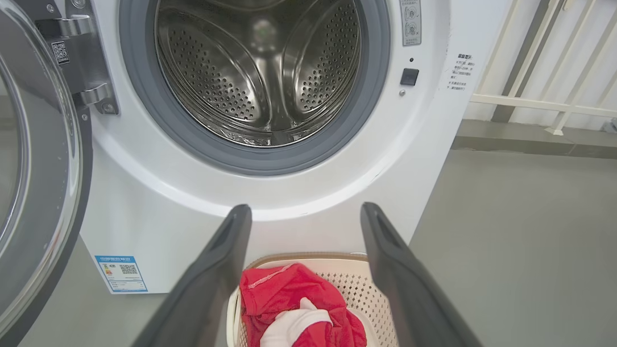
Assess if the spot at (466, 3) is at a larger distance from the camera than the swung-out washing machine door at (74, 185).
yes
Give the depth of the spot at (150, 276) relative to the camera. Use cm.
52.9 cm or so.
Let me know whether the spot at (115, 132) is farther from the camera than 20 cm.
yes
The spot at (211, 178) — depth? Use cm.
Approximately 45.1 cm.
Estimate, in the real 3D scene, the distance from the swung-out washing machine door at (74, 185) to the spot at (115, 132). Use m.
0.194 m
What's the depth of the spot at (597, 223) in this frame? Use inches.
Somewhere near 38.6 in.
